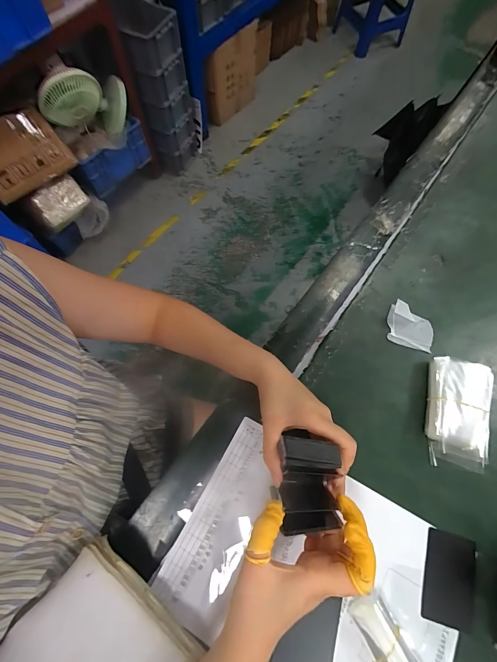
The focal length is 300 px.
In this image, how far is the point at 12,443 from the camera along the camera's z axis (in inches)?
9.19

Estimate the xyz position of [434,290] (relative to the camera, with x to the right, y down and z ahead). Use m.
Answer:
(0.275, -0.060, 0.438)

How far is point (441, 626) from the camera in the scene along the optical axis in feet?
1.001

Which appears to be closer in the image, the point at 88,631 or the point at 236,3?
the point at 88,631

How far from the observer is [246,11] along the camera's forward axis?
4.882 ft

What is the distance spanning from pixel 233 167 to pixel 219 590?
68.36 inches

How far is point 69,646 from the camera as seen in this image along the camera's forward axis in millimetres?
264

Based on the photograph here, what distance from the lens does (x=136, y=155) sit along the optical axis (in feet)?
4.283

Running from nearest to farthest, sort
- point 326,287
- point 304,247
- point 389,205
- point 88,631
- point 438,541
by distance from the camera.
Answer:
point 88,631
point 438,541
point 326,287
point 389,205
point 304,247

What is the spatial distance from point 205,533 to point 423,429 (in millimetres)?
283

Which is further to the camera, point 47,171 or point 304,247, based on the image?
point 304,247

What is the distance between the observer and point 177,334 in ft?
1.302

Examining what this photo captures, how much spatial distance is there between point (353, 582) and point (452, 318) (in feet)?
1.161

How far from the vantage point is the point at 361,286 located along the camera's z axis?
441 millimetres

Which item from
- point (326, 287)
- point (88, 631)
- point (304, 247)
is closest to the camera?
point (88, 631)

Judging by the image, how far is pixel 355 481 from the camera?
0.346 meters

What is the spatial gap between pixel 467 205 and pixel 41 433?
0.664m

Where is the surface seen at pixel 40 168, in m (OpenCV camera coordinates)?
(-0.713, -0.558, 1.012)

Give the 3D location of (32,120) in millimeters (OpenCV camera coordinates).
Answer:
(-707, -689, 969)

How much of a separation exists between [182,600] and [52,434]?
0.727 feet

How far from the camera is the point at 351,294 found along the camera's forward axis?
0.441 m

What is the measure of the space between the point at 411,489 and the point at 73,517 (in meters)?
0.371
